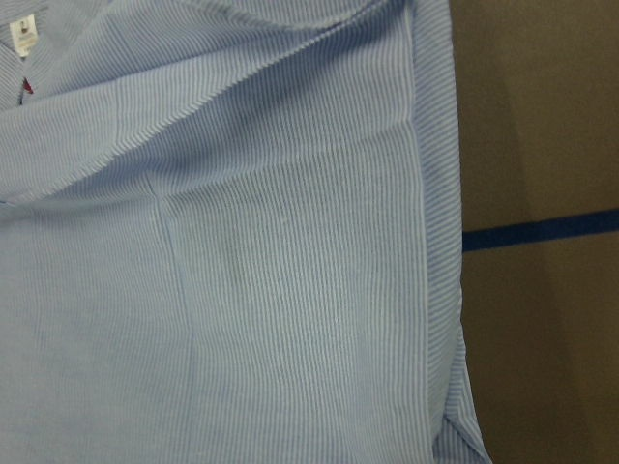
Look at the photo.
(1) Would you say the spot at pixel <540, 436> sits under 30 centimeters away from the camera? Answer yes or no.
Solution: Yes.
